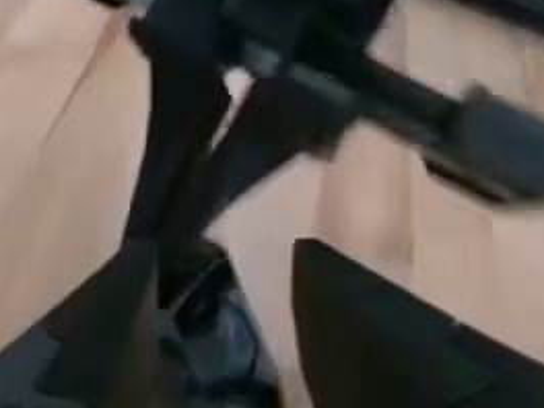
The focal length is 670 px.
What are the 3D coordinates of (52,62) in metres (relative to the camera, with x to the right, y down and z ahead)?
(-0.117, -0.076, 0.341)

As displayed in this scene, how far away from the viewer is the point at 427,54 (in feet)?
1.594

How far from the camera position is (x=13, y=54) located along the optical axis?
13.13 inches

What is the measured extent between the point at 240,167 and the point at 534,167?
0.077 m

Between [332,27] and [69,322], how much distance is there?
0.431 feet

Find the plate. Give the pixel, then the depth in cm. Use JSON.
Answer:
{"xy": [221, 380], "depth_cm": 21.3}

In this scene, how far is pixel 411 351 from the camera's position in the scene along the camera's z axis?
0.071 meters

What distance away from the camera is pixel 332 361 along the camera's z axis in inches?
3.52

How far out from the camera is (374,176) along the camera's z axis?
0.376 metres

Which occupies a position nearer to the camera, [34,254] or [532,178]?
[532,178]

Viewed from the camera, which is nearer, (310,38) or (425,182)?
(310,38)

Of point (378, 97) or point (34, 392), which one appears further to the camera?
point (378, 97)

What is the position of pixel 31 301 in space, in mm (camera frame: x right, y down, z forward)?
(-94, 38, 252)

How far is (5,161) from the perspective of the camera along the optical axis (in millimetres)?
289

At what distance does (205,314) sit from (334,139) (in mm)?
73

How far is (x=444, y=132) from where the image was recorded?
18.2 cm

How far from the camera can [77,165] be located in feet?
0.994
